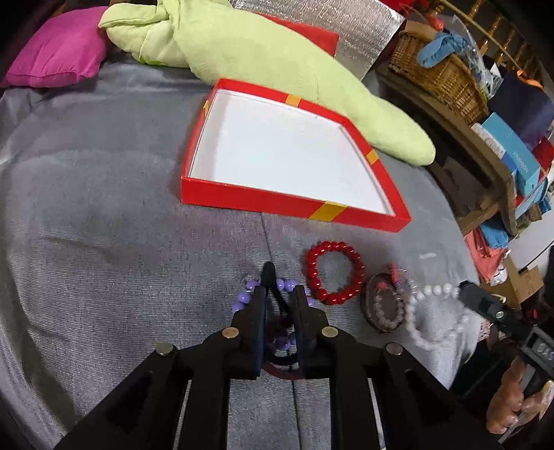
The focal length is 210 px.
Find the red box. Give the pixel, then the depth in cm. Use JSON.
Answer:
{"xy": [287, 205], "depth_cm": 18.5}

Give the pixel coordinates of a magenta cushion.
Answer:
(59,52)

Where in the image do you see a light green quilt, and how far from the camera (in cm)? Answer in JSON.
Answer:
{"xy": [277, 62], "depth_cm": 27.1}

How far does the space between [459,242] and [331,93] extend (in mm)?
467

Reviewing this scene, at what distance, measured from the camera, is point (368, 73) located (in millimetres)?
763

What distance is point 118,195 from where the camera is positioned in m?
0.14

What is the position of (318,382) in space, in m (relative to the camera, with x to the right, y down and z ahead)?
(0.030, 0.104, 0.125)

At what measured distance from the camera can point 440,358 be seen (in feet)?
0.59

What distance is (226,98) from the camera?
291 millimetres

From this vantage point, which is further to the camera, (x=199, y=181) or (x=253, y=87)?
(x=253, y=87)

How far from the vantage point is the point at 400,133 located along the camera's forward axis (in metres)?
0.40

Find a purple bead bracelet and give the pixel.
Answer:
(243, 297)

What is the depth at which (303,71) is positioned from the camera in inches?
11.43

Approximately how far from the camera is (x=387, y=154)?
454mm

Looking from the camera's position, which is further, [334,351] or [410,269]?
[410,269]

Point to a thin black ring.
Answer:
(267, 268)

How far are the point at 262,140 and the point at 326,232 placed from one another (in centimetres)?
14.5

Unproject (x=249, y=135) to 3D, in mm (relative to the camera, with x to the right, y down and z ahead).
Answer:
(-35, -132, 248)

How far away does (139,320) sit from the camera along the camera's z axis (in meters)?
0.11

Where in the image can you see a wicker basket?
(443, 76)

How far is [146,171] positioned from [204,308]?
0.458 ft

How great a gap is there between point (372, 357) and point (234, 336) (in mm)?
54

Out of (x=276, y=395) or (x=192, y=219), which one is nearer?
(x=276, y=395)
